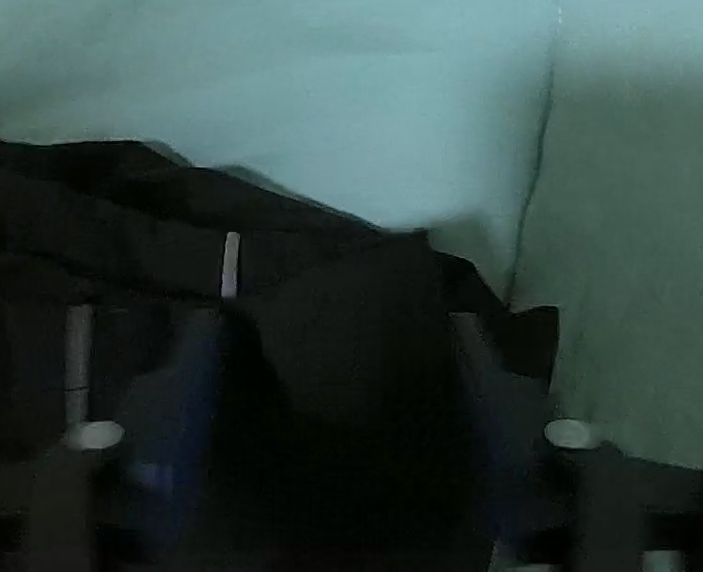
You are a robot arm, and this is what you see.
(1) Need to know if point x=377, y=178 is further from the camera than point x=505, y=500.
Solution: yes
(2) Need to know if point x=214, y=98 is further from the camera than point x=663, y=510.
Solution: yes
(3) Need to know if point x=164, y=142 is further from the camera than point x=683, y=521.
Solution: yes
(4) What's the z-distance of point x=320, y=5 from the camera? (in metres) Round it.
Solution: 0.23 metres
